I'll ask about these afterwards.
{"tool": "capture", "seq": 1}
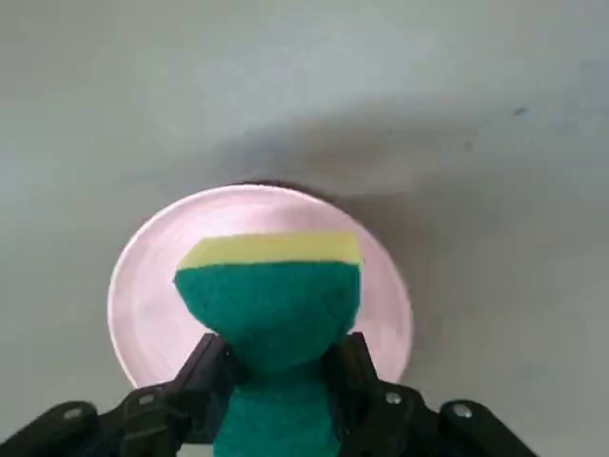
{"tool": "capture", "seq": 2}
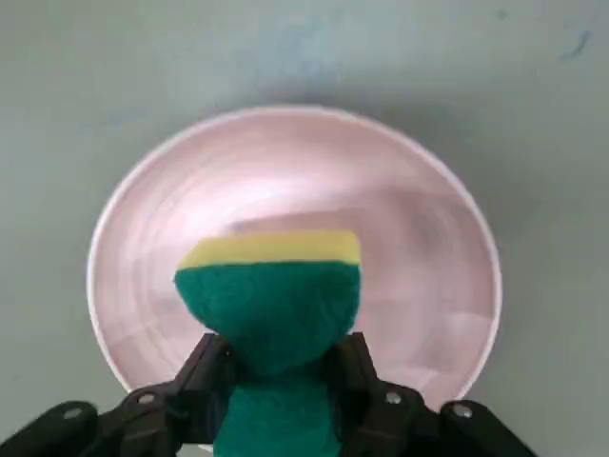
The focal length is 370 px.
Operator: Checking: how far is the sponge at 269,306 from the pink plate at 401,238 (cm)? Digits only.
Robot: 8.6
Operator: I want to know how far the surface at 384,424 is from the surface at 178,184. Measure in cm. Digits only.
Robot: 13.6
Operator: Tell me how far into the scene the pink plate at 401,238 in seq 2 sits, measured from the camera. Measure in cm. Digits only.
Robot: 18.5
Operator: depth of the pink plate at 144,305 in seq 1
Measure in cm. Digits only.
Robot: 25.6
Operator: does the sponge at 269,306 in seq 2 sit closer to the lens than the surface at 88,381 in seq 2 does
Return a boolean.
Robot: true
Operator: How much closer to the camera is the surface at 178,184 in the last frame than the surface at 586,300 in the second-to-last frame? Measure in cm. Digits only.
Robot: 7.2
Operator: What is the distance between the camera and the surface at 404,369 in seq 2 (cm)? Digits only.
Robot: 20.5
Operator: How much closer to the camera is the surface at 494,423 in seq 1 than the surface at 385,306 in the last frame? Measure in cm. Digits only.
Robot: 10.9
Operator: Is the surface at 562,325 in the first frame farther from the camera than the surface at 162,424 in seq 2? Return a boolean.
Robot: true
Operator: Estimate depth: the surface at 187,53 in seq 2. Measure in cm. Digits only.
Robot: 16.3
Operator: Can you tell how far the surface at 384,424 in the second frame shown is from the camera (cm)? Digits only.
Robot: 8.8
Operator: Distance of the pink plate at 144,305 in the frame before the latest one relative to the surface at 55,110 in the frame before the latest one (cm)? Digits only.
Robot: 13.8
